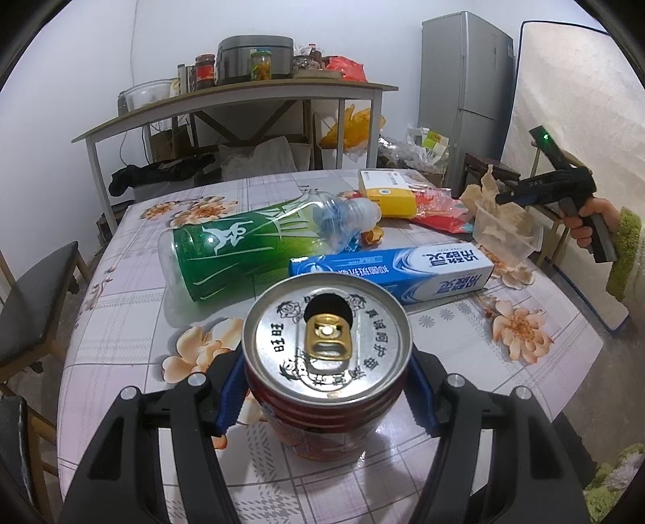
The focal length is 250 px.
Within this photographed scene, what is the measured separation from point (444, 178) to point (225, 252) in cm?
194.6

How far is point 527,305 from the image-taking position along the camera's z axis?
0.210 m

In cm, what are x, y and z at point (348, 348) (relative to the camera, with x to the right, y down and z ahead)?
(0.9, 2.6, 8.2)

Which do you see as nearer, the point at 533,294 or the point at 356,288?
the point at 356,288

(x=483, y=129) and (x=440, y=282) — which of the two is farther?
(x=483, y=129)

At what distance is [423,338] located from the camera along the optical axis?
0.608ft

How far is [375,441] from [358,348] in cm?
8.8

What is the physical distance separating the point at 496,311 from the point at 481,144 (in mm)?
1929

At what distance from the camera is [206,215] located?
37.5 cm

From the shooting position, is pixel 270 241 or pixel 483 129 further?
pixel 483 129

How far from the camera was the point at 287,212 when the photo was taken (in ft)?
0.724

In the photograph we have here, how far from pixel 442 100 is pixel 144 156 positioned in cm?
220.2

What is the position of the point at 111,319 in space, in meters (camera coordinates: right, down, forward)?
(-0.219, 0.049, 0.186)

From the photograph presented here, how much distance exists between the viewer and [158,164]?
0.903 metres

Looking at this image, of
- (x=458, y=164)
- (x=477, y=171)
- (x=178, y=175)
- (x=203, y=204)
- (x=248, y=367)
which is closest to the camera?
(x=248, y=367)

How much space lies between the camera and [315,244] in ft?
0.748

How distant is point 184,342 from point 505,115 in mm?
2328

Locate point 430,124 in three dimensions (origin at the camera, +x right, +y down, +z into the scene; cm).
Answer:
(92.3, -125.4, 168.9)

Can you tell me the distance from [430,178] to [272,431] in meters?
1.634

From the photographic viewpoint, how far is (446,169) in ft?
5.348

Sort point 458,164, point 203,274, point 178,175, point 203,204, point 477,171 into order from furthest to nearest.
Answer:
1. point 458,164
2. point 477,171
3. point 178,175
4. point 203,204
5. point 203,274

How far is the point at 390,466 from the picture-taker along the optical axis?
0.108 meters

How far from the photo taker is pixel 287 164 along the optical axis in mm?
1271
